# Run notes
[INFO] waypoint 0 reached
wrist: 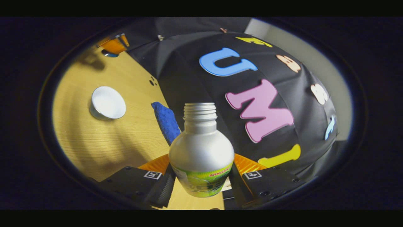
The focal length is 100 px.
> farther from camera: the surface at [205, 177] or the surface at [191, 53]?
The surface at [191, 53]
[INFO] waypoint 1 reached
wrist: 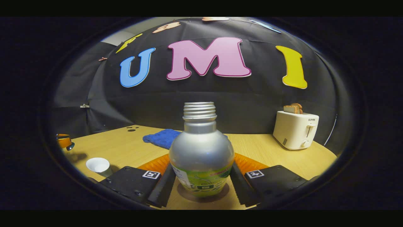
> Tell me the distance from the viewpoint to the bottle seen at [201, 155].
3.1 in
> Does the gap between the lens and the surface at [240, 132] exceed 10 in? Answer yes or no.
Yes
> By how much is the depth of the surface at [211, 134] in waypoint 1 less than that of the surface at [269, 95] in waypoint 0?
14.2 in
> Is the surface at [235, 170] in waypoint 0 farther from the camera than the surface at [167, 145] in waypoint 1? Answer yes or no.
No
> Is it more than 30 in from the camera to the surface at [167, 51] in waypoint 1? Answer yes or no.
No
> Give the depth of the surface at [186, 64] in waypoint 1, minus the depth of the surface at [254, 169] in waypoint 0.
12.7 in
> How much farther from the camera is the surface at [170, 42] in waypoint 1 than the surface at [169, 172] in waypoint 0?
11.1 in
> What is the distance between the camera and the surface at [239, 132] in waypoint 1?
19.3 in
